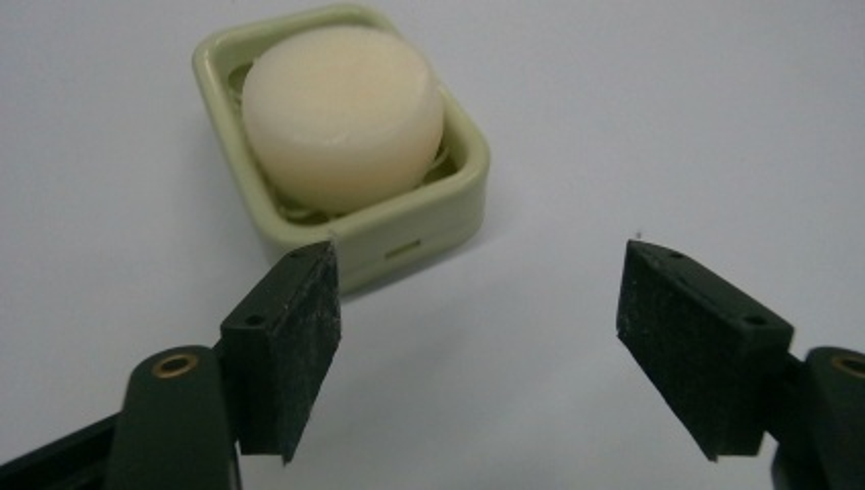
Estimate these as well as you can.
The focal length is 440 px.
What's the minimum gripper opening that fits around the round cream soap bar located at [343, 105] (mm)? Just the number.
65

